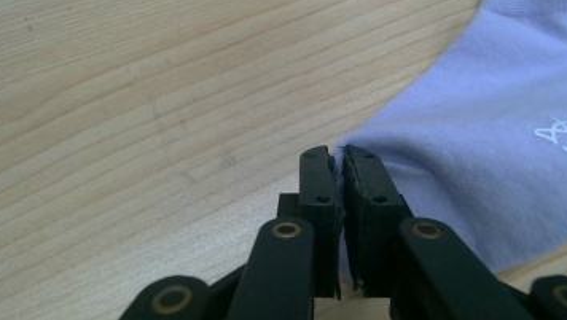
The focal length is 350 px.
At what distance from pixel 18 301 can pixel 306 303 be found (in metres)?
0.12

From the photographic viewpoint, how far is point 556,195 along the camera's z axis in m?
0.10

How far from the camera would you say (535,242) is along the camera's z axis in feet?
0.31

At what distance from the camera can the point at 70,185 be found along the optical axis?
0.437 feet

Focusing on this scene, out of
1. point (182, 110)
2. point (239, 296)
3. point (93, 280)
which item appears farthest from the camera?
point (182, 110)

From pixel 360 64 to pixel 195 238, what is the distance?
0.10 m

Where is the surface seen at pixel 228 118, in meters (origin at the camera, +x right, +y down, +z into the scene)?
(-0.022, -0.016, 0.139)

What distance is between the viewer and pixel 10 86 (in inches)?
5.89

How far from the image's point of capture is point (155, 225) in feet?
0.41

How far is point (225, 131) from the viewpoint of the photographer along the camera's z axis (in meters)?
0.14

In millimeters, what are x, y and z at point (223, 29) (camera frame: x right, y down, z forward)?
(-26, -58, 154)

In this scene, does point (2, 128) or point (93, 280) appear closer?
point (93, 280)

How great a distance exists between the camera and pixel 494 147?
0.10 metres

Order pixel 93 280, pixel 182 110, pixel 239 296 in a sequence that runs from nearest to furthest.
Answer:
pixel 239 296 < pixel 93 280 < pixel 182 110

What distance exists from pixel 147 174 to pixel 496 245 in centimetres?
12.0

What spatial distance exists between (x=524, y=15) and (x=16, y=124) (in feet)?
0.71

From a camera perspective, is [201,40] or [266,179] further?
[201,40]

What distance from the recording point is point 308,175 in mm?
88

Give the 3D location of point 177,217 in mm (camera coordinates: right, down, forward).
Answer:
(-38, 21, 127)

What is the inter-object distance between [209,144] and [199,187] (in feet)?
0.06

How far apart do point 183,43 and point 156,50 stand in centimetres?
1.2

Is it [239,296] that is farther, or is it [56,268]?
[56,268]

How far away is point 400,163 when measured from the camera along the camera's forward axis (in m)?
0.11
